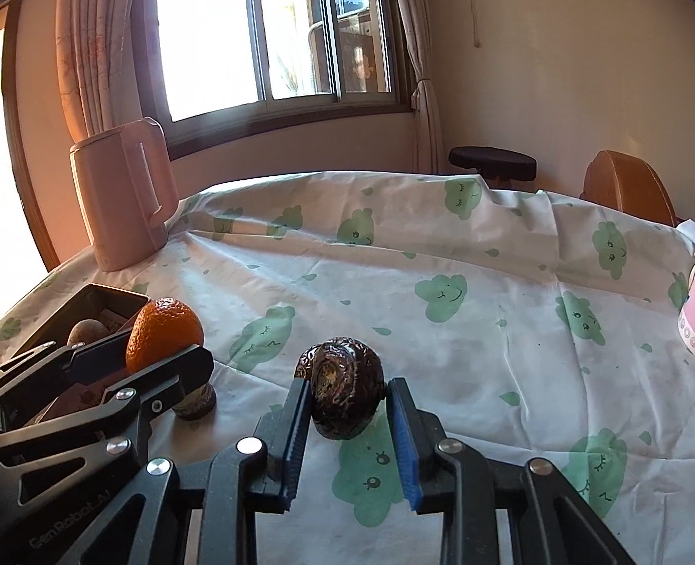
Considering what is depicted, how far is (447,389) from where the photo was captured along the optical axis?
0.17m

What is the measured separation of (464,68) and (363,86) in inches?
33.99

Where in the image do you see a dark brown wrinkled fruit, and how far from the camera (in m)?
[342,392], 0.101 m

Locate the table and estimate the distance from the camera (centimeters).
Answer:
[443,262], 28.7 centimeters

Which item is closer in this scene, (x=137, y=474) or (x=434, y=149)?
(x=137, y=474)

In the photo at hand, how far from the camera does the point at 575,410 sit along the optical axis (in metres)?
0.14

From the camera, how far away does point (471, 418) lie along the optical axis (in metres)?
0.15

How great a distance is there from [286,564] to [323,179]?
38.7cm

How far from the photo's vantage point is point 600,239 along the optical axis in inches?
9.39

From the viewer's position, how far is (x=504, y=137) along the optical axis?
1914 mm

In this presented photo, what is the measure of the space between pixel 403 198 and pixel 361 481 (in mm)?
287

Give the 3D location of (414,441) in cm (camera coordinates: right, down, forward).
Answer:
(1.9, 4.4, 7.7)

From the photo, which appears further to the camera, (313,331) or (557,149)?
(557,149)

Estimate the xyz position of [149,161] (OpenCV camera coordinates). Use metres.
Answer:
(-0.277, -0.177, 0.347)

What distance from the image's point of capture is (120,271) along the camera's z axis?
37.7 centimetres

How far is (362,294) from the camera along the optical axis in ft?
0.85

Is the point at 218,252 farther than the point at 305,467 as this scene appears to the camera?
Yes

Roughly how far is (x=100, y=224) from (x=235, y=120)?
3.489 feet

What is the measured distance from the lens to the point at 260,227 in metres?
0.37
